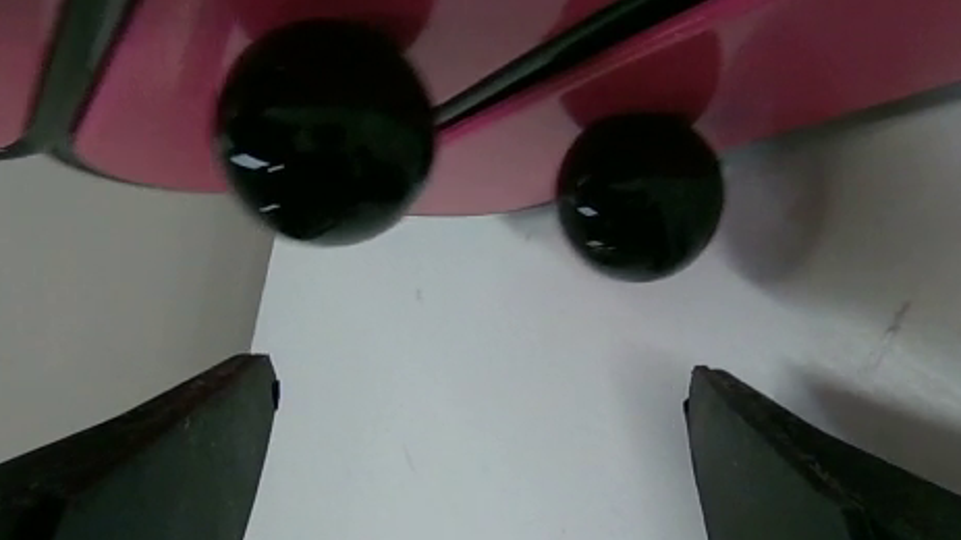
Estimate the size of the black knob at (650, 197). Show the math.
Actual span ≈ 3.0 cm
Edge pixels: (557, 197), (723, 197)
Span in pixels = 723 - 557 = 166 px
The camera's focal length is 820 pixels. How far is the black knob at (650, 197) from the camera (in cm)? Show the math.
Distance from the camera = focal length · actual span / span in pixels = 820 · 3.0 / 166 = 14.8 cm
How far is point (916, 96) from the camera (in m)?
0.141
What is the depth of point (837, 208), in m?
0.153
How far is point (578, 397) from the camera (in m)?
0.212
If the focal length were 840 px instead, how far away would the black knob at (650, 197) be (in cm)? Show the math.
Distance from the camera = focal length · actual span / span in pixels = 840 · 3.0 / 166 = 15.2 cm
